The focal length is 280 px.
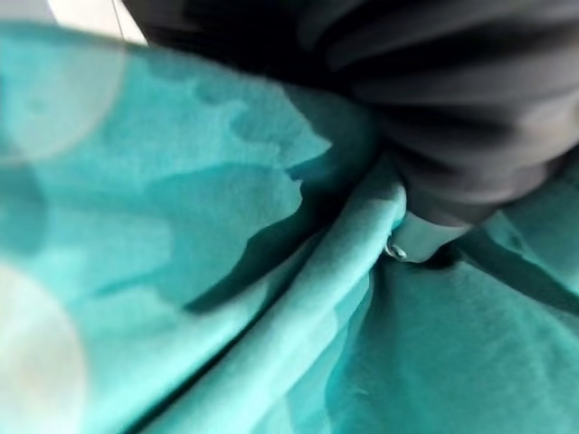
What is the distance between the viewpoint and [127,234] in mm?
77

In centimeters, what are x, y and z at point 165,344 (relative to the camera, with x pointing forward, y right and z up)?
(7.1, -3.3, -2.8)

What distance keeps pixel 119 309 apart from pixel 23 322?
0.038 meters

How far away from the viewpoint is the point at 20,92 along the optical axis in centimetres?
6.9

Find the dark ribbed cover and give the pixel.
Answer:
[452, 108]

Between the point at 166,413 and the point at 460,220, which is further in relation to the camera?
the point at 460,220

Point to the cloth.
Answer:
[225, 298]

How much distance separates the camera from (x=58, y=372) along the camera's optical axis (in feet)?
0.269

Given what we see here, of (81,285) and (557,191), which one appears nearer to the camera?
(81,285)

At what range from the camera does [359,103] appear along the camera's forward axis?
88 millimetres

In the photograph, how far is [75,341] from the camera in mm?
65

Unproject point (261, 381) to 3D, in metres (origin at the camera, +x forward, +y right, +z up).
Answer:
(0.074, -0.009, -0.038)

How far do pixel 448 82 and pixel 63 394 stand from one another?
0.133 m

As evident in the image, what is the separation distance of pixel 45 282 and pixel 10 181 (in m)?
0.027

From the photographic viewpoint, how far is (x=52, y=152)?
72mm

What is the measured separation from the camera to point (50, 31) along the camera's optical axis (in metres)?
0.068

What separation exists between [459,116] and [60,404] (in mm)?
135

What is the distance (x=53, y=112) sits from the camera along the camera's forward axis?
0.072m
